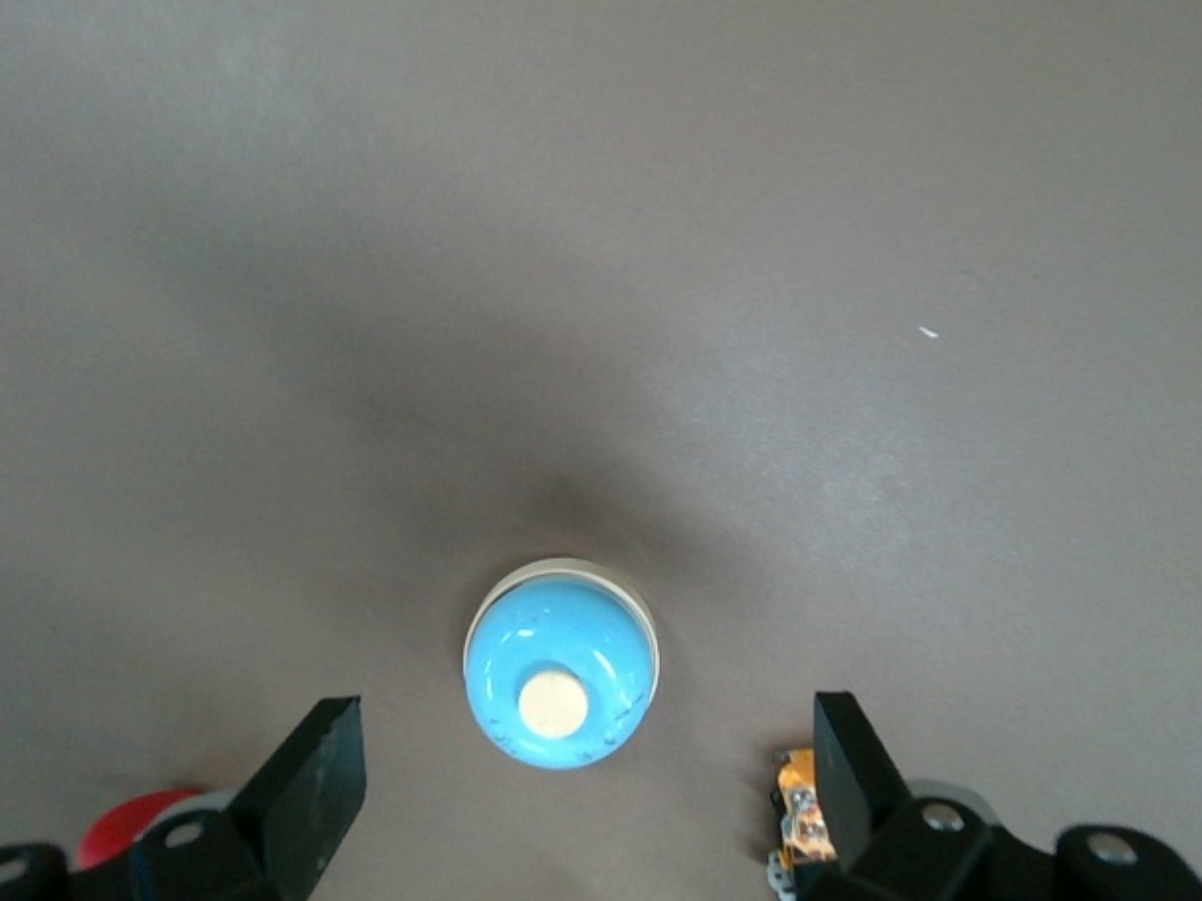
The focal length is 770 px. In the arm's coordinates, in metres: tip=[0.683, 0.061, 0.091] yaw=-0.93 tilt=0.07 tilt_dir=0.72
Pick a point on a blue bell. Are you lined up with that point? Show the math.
Blue bell: at (559, 664)
Where the gripper would land: (601, 616)
Gap right in the image ≈ -0.012 m
Gap up in the image ≈ -0.012 m
Image right, in the arm's axes = (cos(yaw), sin(yaw)) = (cos(-0.93), sin(-0.93)) = (0.598, -0.802)
Image up, in the arm's axes = (-sin(yaw), cos(yaw)) = (0.802, 0.598)
Move = gap right × image right + gap up × image up = -0.012 × (0.598, -0.802) + (-0.012) × (0.802, 0.598) = (-0.017, 0.002) m
Goal = tip + move = (0.683, 0.061) + (-0.017, 0.002) = (0.666, 0.063) m
Length of the move = √((-0.017)² + 0.002²) = 0.017 m
Lined up (within 0.02 m)? 0.017 < 0.02, so yes
